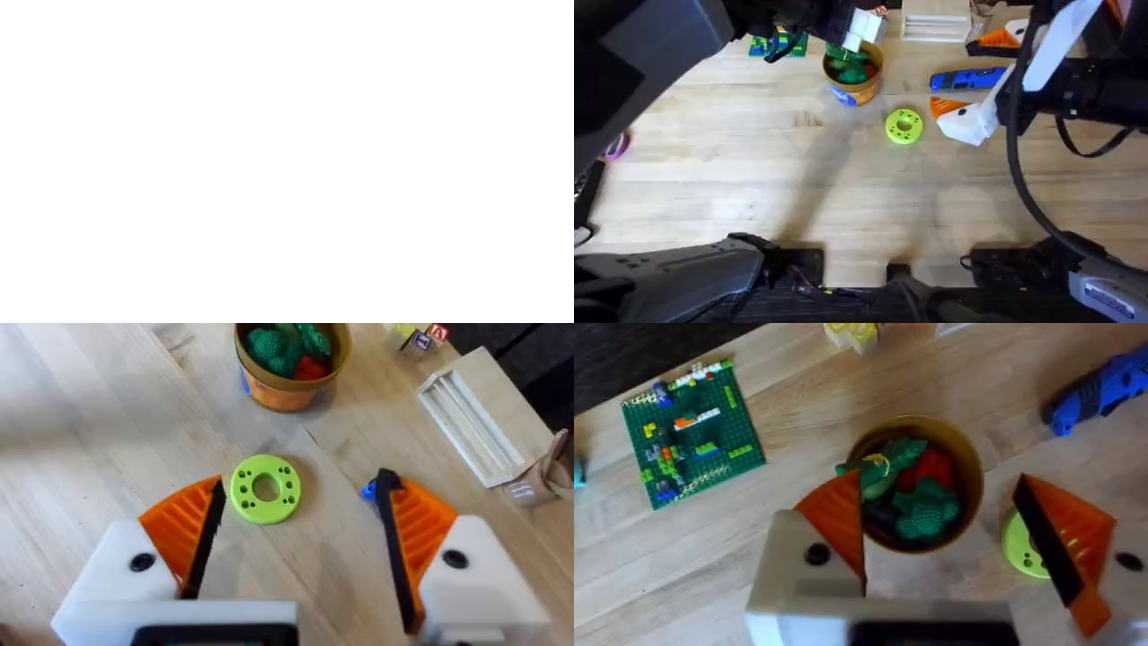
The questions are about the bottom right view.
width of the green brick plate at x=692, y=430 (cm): 16.8
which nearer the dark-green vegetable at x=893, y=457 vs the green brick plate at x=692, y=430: dark-green vegetable
